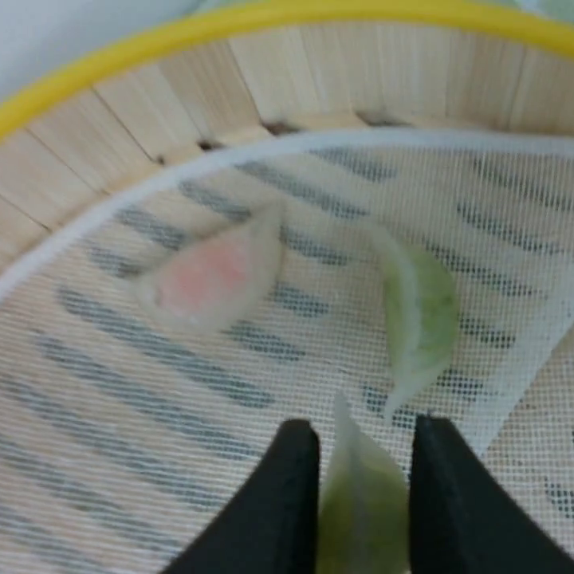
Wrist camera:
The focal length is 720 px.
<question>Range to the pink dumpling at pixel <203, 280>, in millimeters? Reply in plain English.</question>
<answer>In this image, the depth of the pink dumpling at pixel <203, 280> is roughly 198 mm.</answer>
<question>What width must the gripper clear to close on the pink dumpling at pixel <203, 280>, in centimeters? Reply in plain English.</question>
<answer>From the image, the width of the pink dumpling at pixel <203, 280> is estimated at 2.5 cm.</answer>
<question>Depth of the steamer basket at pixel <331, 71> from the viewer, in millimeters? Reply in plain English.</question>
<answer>The z-distance from the camera to the steamer basket at pixel <331, 71> is 193 mm.</answer>
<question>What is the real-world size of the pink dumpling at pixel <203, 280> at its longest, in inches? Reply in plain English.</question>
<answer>The real-world length of the pink dumpling at pixel <203, 280> comes to approximately 1.5 in.</answer>
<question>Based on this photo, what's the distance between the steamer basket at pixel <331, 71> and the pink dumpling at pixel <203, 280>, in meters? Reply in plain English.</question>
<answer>The distance of the steamer basket at pixel <331, 71> from the pink dumpling at pixel <203, 280> is about 0.066 m.</answer>
